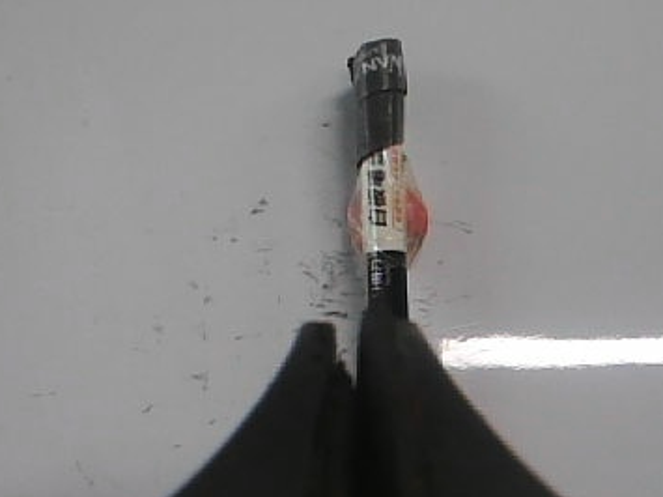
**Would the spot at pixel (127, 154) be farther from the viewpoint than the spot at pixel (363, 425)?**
yes

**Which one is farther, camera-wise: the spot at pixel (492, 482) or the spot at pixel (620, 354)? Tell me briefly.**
Probably the spot at pixel (620, 354).

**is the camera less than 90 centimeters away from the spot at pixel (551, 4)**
yes

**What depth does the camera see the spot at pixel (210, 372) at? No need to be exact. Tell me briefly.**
34 centimeters or so.

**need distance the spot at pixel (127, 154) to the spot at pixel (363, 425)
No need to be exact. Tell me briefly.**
Looks like 26 centimeters.

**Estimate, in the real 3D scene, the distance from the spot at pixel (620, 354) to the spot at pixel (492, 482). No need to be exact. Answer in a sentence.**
It's about 27 centimeters.

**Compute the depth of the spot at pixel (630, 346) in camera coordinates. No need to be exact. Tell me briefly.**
33 centimeters, roughly.

